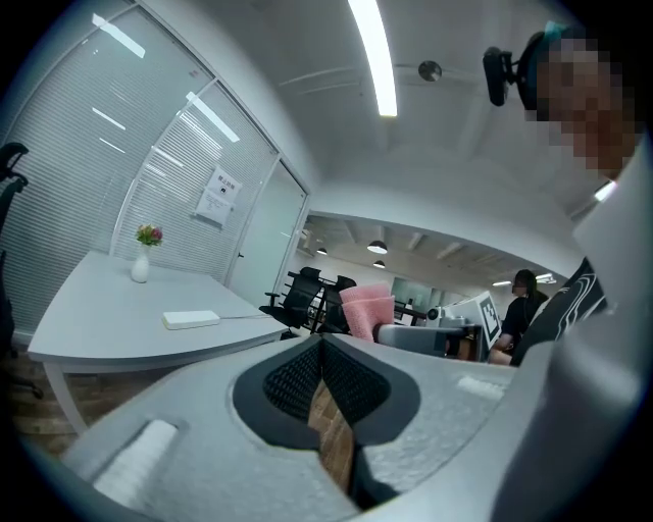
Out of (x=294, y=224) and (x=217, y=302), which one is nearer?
(x=217, y=302)

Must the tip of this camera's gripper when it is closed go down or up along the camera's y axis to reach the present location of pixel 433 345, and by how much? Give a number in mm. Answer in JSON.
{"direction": "down", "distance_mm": 37}

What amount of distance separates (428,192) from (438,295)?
3.90 metres

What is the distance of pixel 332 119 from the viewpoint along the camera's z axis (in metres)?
2.28

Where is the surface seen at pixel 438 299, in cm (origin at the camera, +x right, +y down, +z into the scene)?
(375.8, 137.7, 439.4)

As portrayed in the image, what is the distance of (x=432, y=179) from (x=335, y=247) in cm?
374.3

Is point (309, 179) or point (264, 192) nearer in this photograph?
point (264, 192)

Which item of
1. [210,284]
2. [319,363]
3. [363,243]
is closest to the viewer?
[319,363]

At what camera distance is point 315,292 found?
2166mm

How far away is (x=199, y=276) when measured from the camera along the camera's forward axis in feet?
3.62

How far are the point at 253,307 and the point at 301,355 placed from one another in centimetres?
104.2

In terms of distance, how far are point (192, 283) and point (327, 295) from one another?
1.39 m

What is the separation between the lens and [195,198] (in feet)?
3.47

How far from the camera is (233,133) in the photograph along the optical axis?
114.5cm

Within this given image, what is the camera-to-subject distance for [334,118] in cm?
225.0

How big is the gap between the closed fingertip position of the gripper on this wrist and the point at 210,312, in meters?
0.75

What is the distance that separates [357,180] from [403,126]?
128.9 centimetres

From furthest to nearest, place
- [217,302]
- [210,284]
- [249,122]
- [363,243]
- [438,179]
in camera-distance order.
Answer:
[363,243], [438,179], [249,122], [210,284], [217,302]

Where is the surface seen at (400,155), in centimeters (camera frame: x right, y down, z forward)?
(143.2, -198.4, 246.3)

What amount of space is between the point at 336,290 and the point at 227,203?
1584 mm

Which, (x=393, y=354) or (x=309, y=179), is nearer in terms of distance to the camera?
(x=393, y=354)

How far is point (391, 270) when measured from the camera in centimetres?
506.6

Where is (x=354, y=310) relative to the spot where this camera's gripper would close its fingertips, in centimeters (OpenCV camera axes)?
(2.0, -0.2, 3.4)

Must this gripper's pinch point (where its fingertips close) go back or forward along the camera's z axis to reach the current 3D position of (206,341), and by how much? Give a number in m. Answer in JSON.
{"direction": "forward", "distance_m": 0.319}

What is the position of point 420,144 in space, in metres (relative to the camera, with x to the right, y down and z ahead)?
(1.802, -2.173, 2.245)

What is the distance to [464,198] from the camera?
1871mm

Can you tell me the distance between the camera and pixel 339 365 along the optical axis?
0.264 ft
